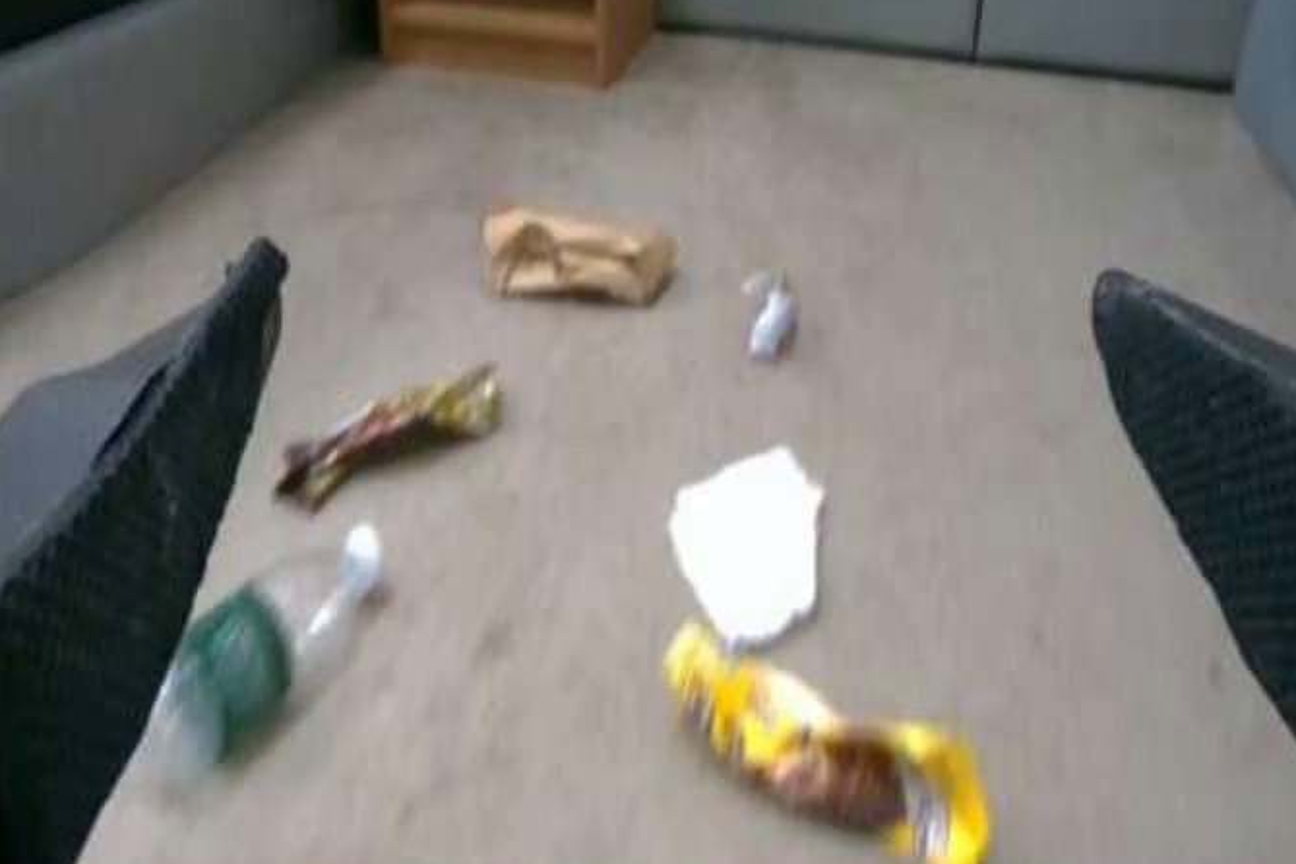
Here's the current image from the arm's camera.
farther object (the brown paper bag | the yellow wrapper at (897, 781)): the brown paper bag
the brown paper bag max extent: 191 mm
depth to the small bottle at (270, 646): 557 mm
